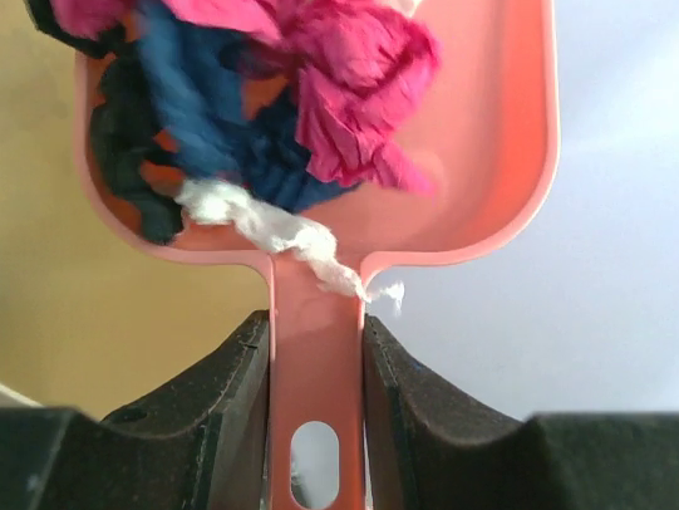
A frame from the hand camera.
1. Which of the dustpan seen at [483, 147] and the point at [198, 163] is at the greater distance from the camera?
The dustpan seen at [483, 147]
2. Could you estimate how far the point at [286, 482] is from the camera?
About 0.124 m
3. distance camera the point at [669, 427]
About 0.034 m
